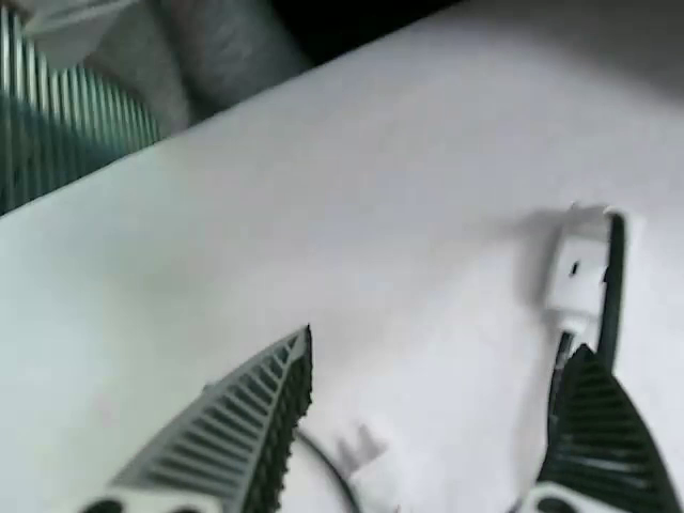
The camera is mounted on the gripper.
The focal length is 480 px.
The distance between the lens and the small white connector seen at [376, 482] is 8.7 in.
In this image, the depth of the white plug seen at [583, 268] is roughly 8.1 in.
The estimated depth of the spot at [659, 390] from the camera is 7.9 in.
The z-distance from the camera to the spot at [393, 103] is 9.7 in.
